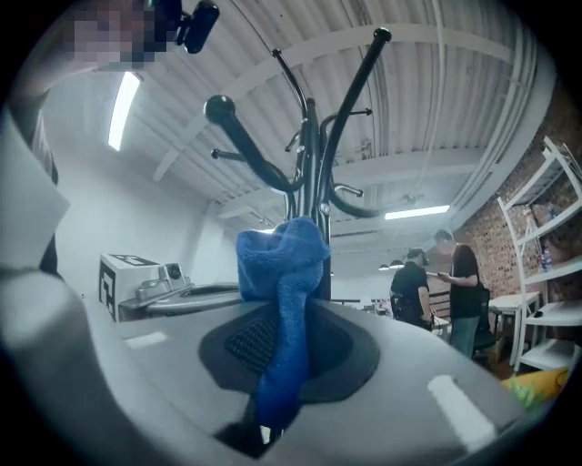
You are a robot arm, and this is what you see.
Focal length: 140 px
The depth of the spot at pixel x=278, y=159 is 1.96 metres.
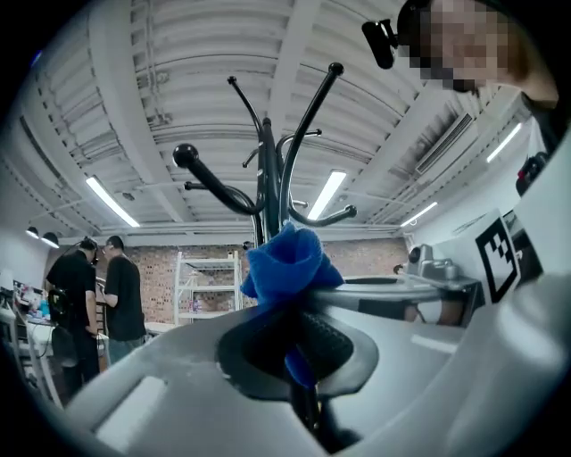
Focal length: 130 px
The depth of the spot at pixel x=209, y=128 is 1.18 metres.
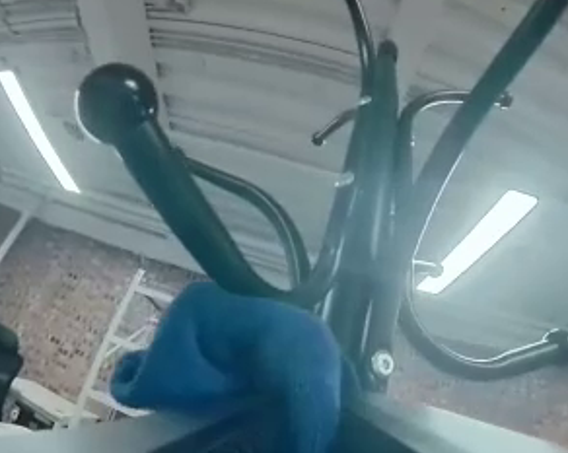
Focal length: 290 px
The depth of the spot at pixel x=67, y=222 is 3.10 metres.
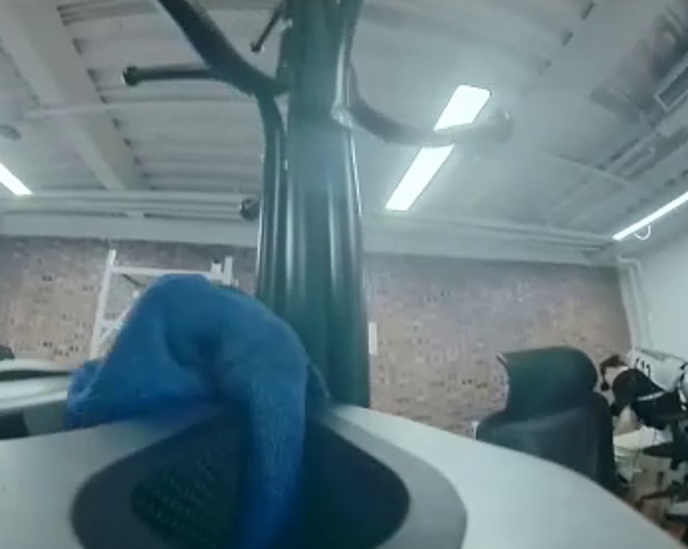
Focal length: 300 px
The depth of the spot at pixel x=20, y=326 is 1.89 metres.
